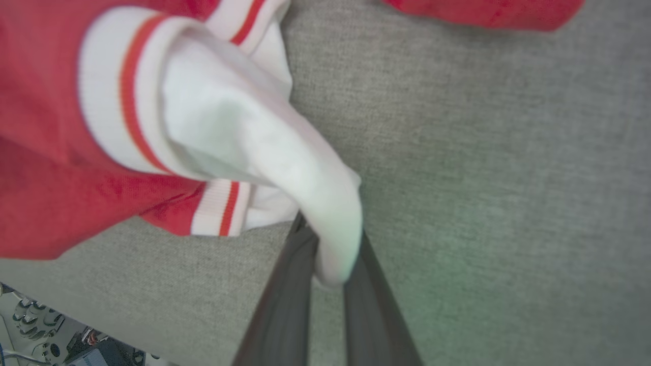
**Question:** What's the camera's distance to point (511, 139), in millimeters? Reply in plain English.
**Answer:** In camera coordinates, point (511, 139) has a depth of 78 mm.

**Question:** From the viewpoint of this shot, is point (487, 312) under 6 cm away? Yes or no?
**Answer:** no

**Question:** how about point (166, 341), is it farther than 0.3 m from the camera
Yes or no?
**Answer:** no

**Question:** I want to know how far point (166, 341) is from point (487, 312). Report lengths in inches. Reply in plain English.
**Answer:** From point (166, 341) to point (487, 312) it is 6.0 in.

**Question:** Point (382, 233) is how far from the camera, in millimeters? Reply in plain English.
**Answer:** The distance from the camera to point (382, 233) is 91 mm.

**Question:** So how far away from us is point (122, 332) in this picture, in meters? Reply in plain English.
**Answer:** Measured from the camera, point (122, 332) is 0.132 m away.

